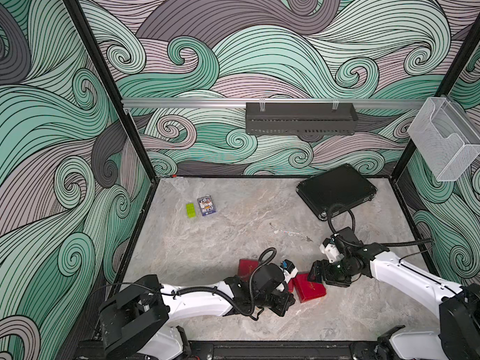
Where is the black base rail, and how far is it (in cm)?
(359, 357), 73.6 cm
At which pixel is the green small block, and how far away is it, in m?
(191, 211), 1.087 m
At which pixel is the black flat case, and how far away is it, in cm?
(335, 188), 112.2 cm
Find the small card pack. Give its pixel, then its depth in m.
(206, 205), 1.104 m
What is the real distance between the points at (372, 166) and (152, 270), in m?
1.075
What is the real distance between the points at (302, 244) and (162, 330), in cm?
58.8
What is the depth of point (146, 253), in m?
0.976
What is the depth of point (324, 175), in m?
1.166
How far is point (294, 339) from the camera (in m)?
0.790
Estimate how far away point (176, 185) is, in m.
1.205
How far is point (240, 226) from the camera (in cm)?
105.8
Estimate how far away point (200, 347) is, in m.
0.760
